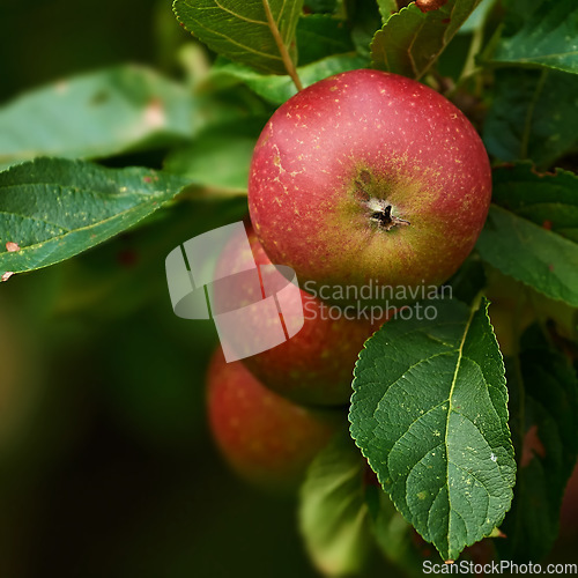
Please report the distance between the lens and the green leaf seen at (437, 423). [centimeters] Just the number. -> 34.5
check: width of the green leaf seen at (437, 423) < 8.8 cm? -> yes
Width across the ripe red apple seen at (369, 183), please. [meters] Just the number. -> 0.069
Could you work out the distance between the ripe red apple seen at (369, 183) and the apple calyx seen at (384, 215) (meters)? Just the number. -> 0.010
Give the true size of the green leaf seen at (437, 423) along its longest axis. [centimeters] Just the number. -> 7.4
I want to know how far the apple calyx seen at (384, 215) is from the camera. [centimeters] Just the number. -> 33.5
